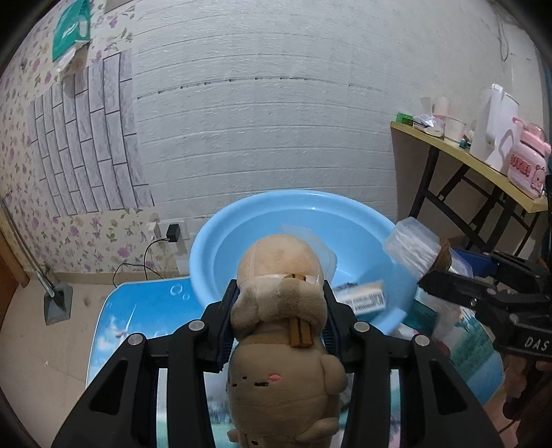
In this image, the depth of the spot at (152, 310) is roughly 9.8 in.
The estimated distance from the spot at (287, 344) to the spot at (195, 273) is 5.5 in.
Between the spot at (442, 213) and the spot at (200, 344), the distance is 53.2 in.
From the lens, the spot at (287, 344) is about 2.9 in away.
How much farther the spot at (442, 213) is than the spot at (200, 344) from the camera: 35.3 in.
